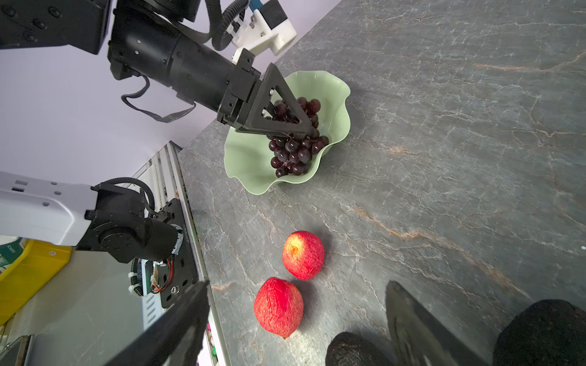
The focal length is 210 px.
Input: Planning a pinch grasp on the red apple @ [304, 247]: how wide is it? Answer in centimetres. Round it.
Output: 5 centimetres
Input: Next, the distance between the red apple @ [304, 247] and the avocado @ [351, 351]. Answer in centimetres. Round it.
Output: 10 centimetres
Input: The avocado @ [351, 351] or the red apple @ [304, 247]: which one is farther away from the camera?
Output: the red apple
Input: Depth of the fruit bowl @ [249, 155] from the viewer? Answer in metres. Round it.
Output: 0.39 metres
